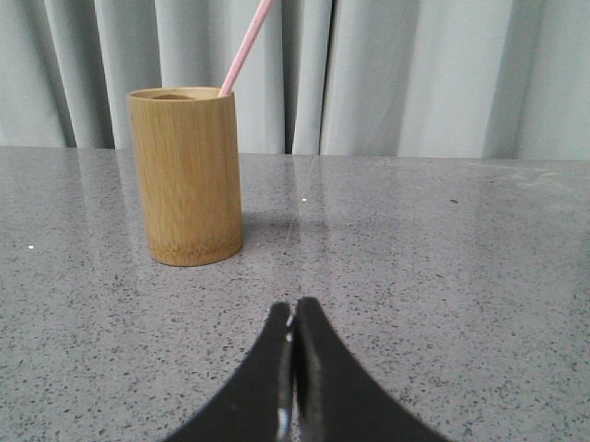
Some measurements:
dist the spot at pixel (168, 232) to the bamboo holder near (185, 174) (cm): 5.0
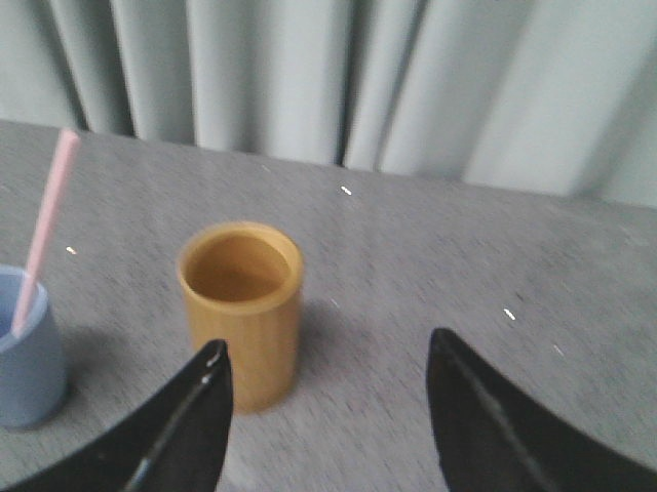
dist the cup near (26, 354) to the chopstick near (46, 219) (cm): 8.4
